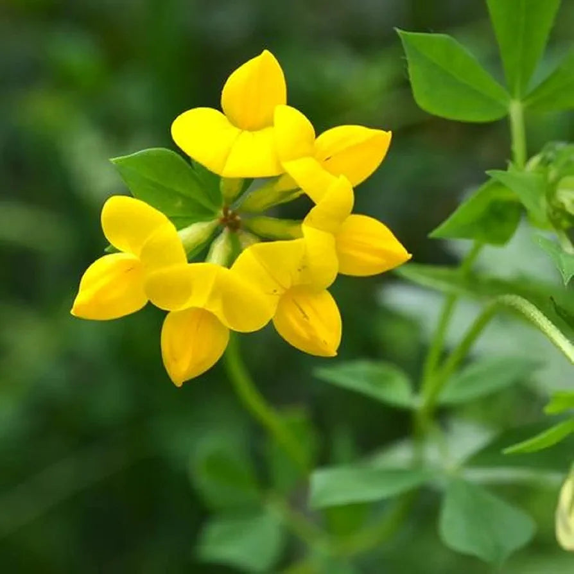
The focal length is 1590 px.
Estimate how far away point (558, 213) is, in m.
0.152
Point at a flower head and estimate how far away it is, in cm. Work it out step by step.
Position in the image: (130, 262)
Edge pixels: (94, 318), (155, 209)
Size in pixels = √((155 − 94)² + (318 − 209)²) = 125 px
Real size ≈ 1.1 cm
Depth = focal length × real size / size in pixels = 1590 × 1.1 / 125 = 14.0 cm
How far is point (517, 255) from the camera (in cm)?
22.4
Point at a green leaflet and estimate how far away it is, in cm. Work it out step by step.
Position in the image: (361, 484)
Edge pixels: (311, 489), (431, 476)
Size in pixels = √((431 − 311)² + (489 − 476)²) = 121 px
Real size ≈ 1.3 cm
Depth = focal length × real size / size in pixels = 1590 × 1.3 / 121 = 17.1 cm
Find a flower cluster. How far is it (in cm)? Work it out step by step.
Position in the image: (254, 261)
Edge pixels: (85, 318), (367, 128)
Size in pixels = √((367 − 85)² + (318 − 128)²) = 340 px
Real size ≈ 2.9 cm
Depth = focal length × real size / size in pixels = 1590 × 2.9 / 340 = 13.6 cm
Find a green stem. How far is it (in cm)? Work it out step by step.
Position in the image: (445, 322)
Edge pixels: (423, 394), (476, 241)
Size in pixels = √((476 − 423)² + (394 − 241)²) = 162 px
Real size ≈ 1.7 cm
Depth = focal length × real size / size in pixels = 1590 × 1.7 / 162 = 16.7 cm
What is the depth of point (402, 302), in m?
0.222
